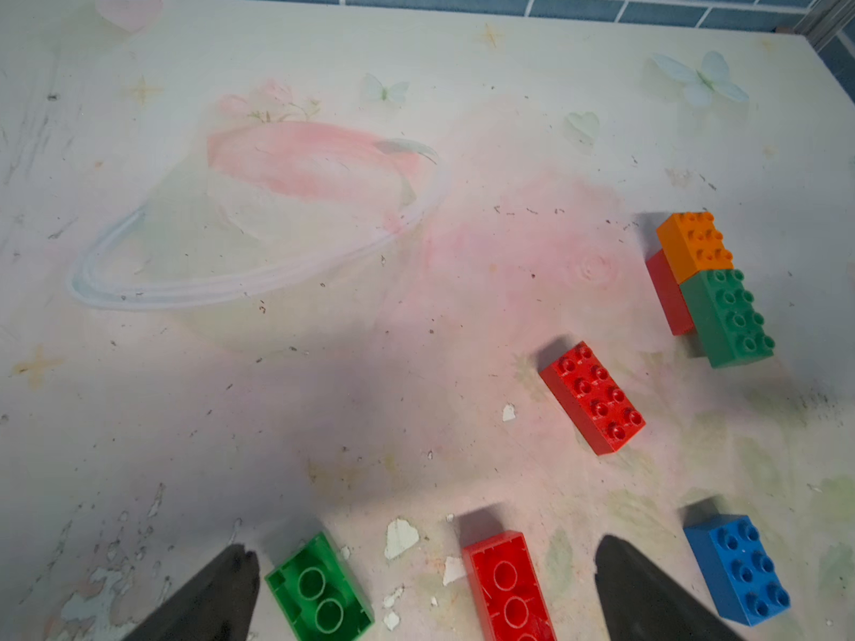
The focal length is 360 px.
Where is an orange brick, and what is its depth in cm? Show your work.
Location: (695, 250)
Edges: (683, 213), (704, 270)
Size in the image = √((704 - 683)² + (270 - 213)²) = 61 px
Actual size ≈ 4.2 cm
Depth = focal length · actual size / size in the image = 360 · 4.2 / 61 = 24.8 cm
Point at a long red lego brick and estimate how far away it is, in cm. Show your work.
Location: (599, 408)
Edges: (570, 417), (615, 384)
Size in the image = √((615 - 570)² + (417 - 384)²) = 56 px
Actual size ≈ 3.5 cm
Depth = focal length · actual size / size in the image = 360 · 3.5 / 56 = 22.5 cm
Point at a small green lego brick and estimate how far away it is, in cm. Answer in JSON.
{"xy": [310, 586], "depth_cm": 17.6}
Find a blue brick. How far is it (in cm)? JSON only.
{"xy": [738, 568], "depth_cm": 20.6}
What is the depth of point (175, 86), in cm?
28.8
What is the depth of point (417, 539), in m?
0.206
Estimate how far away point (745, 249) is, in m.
0.321
